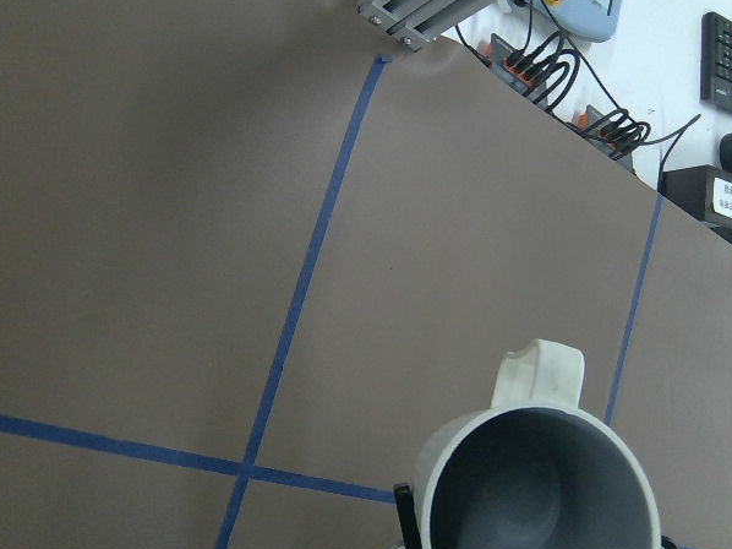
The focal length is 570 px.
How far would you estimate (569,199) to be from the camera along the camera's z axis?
598mm

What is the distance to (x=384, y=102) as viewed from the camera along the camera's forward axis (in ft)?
1.590

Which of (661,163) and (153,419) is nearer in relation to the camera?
(153,419)

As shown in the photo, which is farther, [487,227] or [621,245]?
[621,245]

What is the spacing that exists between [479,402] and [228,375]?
0.801 feet

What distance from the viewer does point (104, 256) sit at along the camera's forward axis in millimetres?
377

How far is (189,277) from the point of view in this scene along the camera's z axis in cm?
40.3

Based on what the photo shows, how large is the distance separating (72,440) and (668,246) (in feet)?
2.154

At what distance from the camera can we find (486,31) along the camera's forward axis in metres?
0.676

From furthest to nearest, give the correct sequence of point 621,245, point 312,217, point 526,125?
point 621,245, point 526,125, point 312,217

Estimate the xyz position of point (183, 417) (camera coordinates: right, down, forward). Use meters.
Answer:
(-0.129, 0.100, 0.400)

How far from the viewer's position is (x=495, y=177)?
1.794 feet

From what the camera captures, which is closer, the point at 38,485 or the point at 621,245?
the point at 38,485

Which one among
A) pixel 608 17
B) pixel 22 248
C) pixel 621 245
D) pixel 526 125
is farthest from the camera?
pixel 608 17

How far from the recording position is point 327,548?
455mm

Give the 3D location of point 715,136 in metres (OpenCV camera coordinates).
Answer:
(0.569, -0.224, 0.921)

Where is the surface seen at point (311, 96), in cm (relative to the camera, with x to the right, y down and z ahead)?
(-4.3, -14.0, 45.1)

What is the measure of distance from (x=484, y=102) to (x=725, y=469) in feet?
1.971

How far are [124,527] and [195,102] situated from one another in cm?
29.5

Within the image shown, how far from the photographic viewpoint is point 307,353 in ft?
1.471

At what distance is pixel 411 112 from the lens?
0.498 m

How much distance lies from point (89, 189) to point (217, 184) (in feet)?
0.274

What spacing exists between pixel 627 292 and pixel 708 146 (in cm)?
43.0
